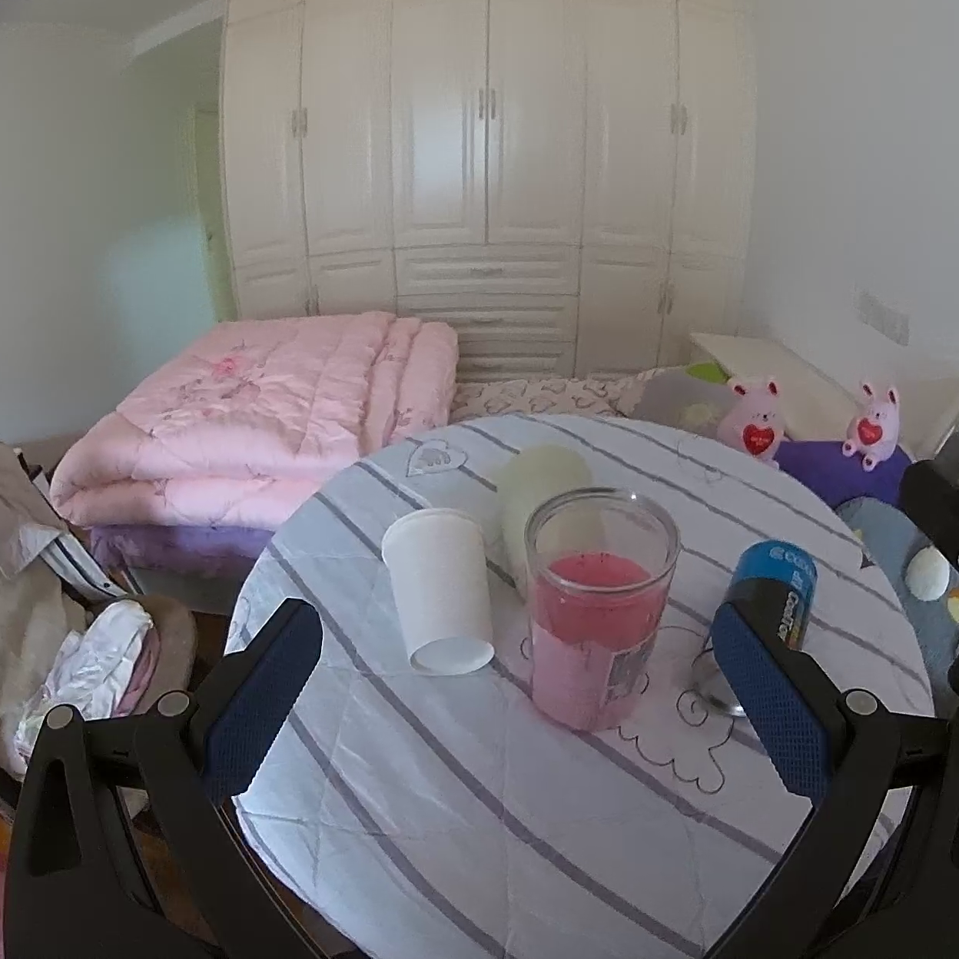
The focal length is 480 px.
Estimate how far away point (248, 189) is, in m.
1.57
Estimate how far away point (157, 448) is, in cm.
79.1
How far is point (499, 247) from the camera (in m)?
1.82
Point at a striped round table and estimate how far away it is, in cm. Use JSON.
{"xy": [448, 791], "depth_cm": 20.9}
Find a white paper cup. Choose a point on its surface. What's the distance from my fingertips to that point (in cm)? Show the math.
Where the fingertips would meet: at (512, 589), depth ≈ 13.1 cm
White paper cup: at (440, 591), depth ≈ 27.4 cm
Ahead = object depth - fingertip depth = 27.4 - 13.1 = 14.3 cm
Right of the fingertips ≈ -4.3 cm
Down from the fingertips ≈ 4.0 cm
Straight-line distance = √(ahead² + right² + down²) = √(14.3² + (-4.3)² + 4.0²) = 15.5 cm
